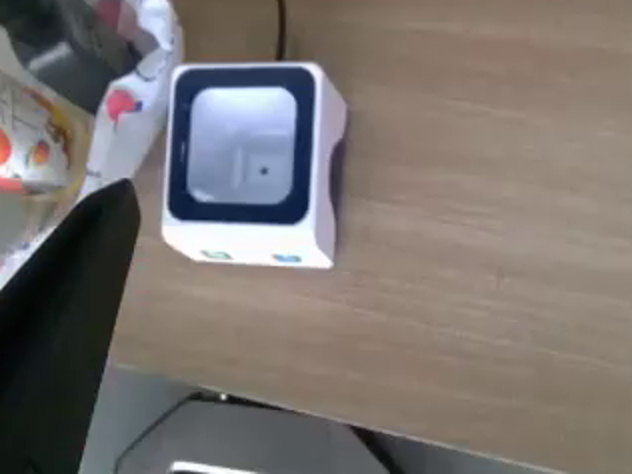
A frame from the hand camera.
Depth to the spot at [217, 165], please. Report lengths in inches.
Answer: 15.0 inches
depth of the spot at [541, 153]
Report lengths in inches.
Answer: 15.9 inches
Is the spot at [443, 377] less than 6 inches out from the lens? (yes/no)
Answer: no
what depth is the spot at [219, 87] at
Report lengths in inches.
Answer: 15.3 inches
